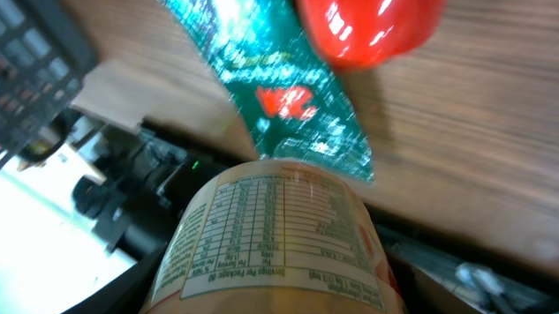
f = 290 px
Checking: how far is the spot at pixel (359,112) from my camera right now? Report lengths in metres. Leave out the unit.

0.226

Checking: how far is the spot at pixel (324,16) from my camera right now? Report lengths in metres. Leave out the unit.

0.123

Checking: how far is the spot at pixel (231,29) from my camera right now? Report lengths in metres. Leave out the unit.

0.199

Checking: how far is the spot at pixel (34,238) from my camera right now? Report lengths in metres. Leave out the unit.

2.315

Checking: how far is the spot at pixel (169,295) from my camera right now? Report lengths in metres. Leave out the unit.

0.062

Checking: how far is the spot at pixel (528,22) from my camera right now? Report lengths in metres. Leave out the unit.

0.134

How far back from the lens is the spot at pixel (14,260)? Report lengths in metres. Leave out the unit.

2.278

